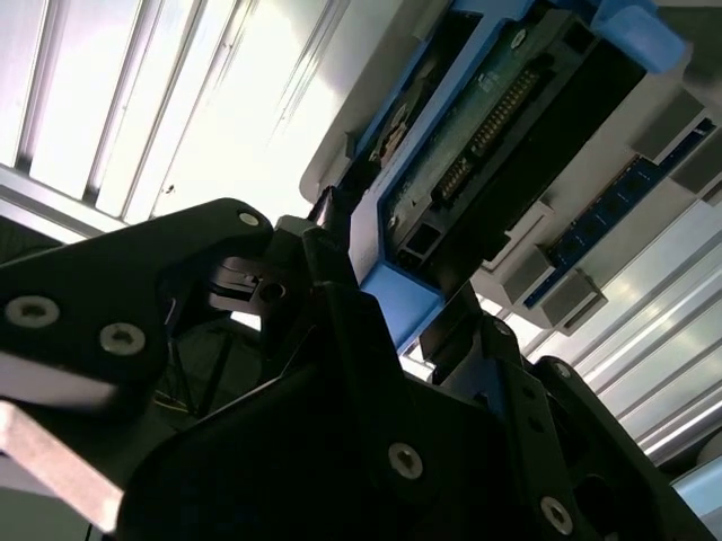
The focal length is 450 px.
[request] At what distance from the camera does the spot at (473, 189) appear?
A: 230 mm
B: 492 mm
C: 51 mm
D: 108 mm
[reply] D
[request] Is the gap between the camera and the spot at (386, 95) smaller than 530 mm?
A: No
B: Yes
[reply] B
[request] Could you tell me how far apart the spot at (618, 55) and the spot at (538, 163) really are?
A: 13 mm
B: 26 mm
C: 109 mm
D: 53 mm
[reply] B
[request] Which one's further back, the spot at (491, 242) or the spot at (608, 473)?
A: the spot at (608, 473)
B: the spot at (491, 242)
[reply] B
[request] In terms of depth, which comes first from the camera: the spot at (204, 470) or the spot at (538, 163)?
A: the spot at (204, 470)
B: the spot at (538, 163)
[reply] A
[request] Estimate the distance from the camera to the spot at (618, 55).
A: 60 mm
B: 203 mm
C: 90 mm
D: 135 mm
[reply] C
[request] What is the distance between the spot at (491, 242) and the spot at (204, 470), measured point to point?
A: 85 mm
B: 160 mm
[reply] A
